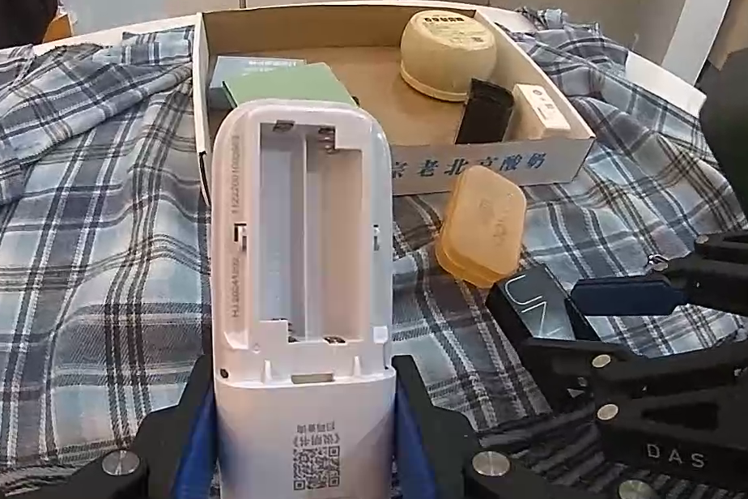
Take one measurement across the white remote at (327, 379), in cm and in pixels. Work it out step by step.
Actual size ≈ 3.9 cm
Edge pixels: (213, 382), (395, 378)
Size in the image = √((395 − 213)² + (382 − 378)²) = 182 px
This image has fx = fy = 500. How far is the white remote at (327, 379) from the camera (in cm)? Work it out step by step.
Distance from the camera = focal length × actual size ÷ size in the image = 500 × 3.9 ÷ 182 = 10.7 cm
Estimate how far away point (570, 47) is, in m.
0.418
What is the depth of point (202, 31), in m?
0.341
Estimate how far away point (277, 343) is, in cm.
10.4
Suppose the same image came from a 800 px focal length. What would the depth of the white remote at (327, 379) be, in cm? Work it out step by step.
Distance from the camera = focal length × actual size ÷ size in the image = 800 × 3.9 ÷ 182 = 17.1 cm
